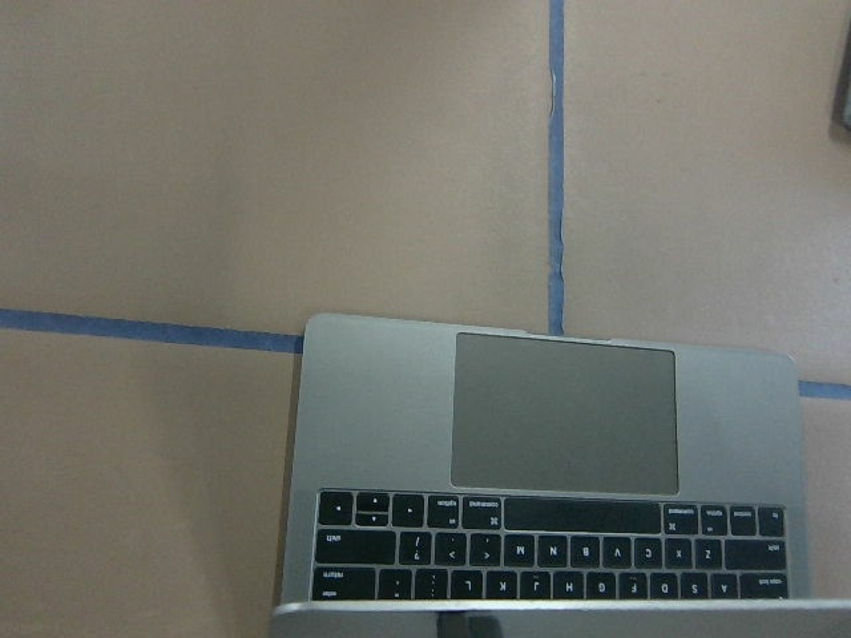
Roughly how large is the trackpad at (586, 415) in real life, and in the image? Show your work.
Physical size ≈ 13.6 cm
Endpoints: (454, 410), (676, 419)
Size in pixels = √((676 − 454)² + (419 − 410)²) = 222 px
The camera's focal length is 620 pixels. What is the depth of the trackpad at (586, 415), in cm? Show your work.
Depth = focal length × physical size / size in pixels = 620 × 13.6 / 222 = 38.0 cm
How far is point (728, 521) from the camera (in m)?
0.364
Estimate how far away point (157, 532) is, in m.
0.312
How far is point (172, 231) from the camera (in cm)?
34.2
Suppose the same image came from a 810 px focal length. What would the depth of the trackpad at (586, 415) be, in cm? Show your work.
Depth = focal length × physical size / size in pixels = 810 × 13.6 / 222 = 49.6 cm
